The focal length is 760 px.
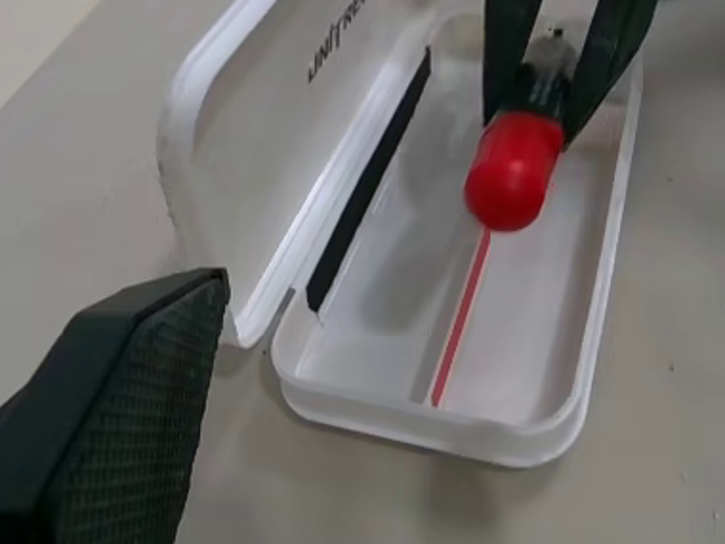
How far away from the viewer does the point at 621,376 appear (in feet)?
0.65

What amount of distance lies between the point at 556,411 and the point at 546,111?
7.8 centimetres

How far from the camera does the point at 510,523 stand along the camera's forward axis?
179 millimetres

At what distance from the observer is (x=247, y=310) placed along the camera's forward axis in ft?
0.65

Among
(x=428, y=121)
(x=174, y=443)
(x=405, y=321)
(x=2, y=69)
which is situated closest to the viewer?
(x=174, y=443)

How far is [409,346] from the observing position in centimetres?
21.7

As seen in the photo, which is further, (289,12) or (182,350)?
(289,12)

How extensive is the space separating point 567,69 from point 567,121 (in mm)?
17

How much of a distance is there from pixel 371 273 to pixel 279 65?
7.6 centimetres

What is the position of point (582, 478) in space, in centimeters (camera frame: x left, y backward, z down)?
(-5.5, -18.3, 5.1)

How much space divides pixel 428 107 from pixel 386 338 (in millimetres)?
107

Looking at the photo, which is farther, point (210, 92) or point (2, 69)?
point (2, 69)

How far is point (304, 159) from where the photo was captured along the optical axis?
215mm

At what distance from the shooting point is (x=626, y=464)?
0.600 ft

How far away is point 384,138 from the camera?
262mm

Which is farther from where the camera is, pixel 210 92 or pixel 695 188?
pixel 695 188

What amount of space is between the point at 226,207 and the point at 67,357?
103mm

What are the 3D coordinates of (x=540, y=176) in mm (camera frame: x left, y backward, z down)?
(-43, -178, -23)

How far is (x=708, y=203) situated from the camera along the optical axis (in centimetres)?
23.5

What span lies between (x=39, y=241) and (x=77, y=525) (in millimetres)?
232

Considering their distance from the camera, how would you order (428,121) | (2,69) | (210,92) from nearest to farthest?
(210,92) → (428,121) → (2,69)

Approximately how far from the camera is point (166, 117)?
5.79 inches

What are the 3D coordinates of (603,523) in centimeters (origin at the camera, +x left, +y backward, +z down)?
(-5.7, -17.5, 6.0)
